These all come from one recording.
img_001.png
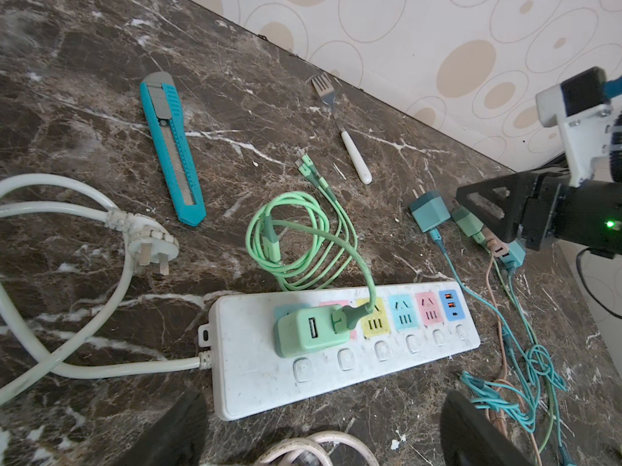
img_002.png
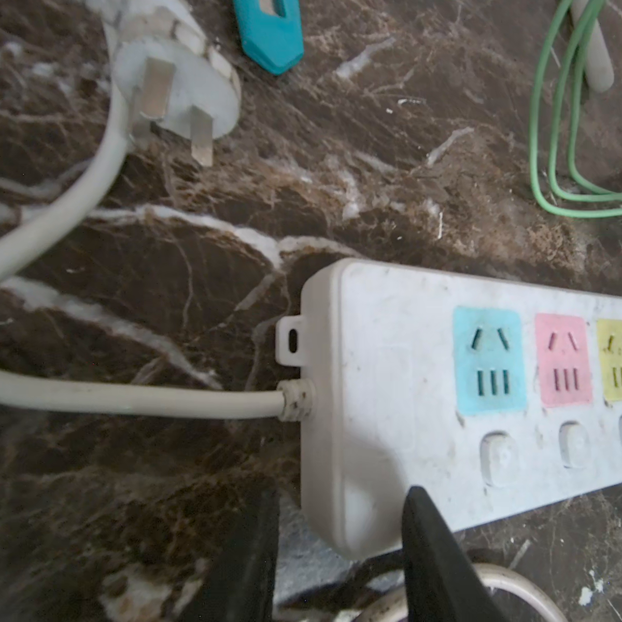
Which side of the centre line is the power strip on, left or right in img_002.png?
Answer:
right
